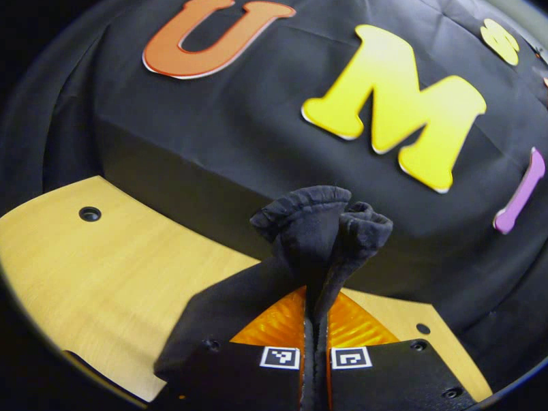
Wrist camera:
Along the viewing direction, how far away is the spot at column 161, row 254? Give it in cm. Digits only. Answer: 41
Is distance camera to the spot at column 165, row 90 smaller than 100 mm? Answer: No.
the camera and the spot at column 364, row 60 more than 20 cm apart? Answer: Yes.
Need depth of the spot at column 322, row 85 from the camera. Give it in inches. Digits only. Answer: 12
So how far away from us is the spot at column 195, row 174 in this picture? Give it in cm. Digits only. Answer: 39
